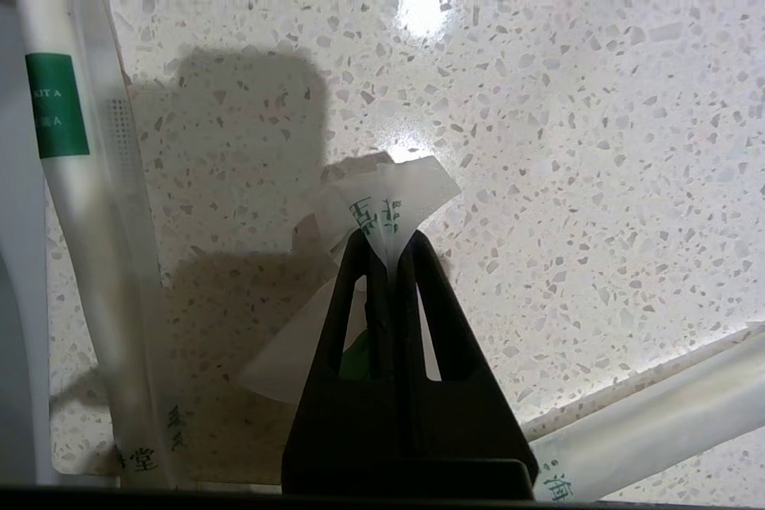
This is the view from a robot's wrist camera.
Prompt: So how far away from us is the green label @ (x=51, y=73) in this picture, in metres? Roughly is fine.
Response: Depth: 0.13 m.

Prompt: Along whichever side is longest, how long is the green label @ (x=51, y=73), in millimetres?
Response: About 28 mm, I think.

